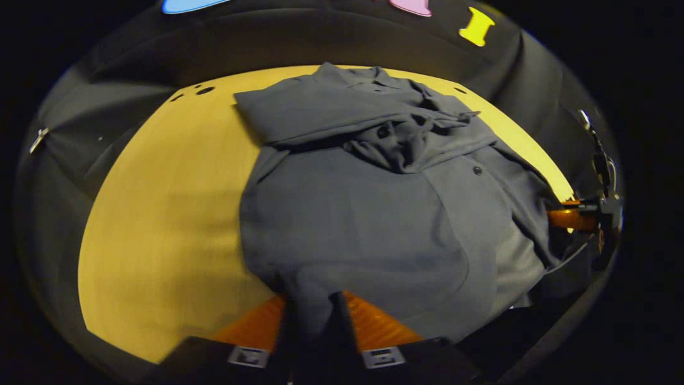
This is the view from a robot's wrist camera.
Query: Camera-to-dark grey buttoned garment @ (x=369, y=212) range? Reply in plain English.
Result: Roughly 18.3cm from the viewpoint.
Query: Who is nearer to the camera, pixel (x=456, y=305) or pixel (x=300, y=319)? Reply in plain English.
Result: I'd say pixel (x=300, y=319).
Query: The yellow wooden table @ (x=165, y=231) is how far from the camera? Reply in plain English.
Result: It's 14.8cm away.
